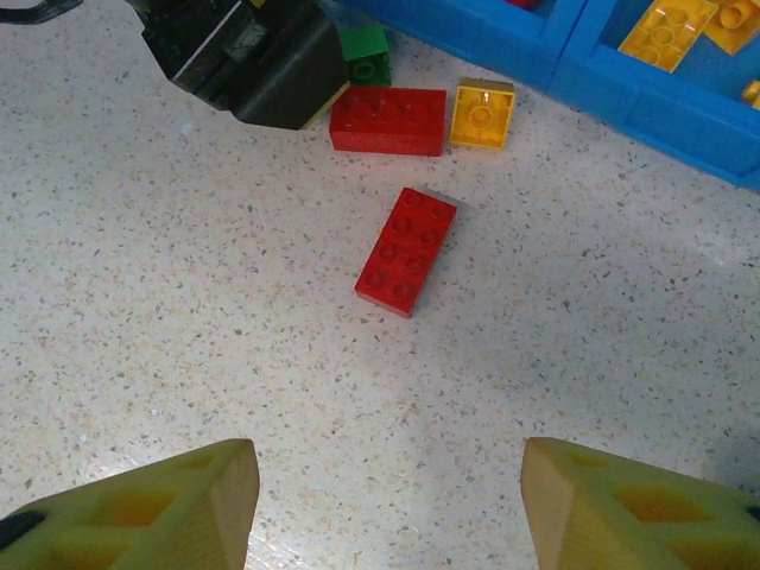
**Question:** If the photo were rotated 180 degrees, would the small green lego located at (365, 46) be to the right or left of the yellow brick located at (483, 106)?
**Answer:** right

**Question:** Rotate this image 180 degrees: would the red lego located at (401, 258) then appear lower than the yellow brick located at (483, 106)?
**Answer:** no

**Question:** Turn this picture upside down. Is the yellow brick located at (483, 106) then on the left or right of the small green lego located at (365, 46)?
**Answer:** left

